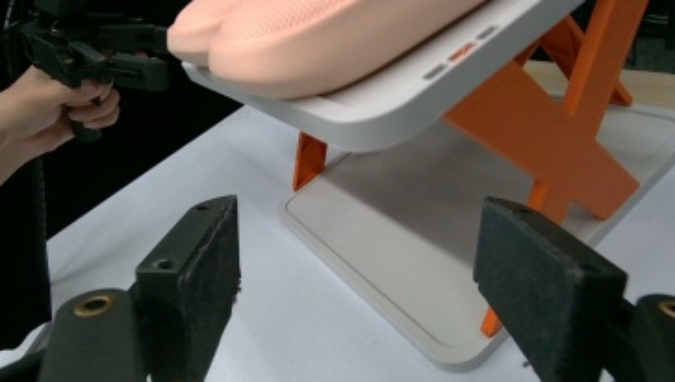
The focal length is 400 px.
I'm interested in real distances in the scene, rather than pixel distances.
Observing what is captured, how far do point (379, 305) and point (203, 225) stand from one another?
0.212m

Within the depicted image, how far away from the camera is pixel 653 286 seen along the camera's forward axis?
0.763 ft

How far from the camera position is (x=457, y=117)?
147 mm

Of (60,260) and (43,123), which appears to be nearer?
(43,123)

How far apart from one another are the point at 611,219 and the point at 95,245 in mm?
542

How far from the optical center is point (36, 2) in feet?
1.045

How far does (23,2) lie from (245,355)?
1.123 ft

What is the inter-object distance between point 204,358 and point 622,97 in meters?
0.369

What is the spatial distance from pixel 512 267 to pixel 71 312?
0.084 meters

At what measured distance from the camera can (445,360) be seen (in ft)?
0.759

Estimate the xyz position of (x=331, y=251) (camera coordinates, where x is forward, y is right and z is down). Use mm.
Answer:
(331, -6, 49)

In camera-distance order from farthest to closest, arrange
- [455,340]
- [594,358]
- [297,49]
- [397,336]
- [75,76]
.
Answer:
1. [75,76]
2. [397,336]
3. [455,340]
4. [297,49]
5. [594,358]

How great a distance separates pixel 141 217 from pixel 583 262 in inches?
20.96

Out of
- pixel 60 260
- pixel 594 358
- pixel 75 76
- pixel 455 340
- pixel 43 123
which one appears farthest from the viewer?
pixel 60 260

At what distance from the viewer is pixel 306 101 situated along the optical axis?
15.5 centimetres

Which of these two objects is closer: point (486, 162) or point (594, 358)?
point (594, 358)

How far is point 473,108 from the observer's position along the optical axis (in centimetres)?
15.1

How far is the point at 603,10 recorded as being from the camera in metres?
0.177

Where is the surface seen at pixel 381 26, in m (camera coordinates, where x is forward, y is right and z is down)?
(0.148, 0.016, -0.060)

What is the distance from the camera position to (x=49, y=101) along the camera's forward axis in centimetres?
34.1

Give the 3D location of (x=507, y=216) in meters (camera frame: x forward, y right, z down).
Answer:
(0.091, 0.037, 0.006)

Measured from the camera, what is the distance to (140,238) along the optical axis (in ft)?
1.557

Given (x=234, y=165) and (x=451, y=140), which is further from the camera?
(x=234, y=165)
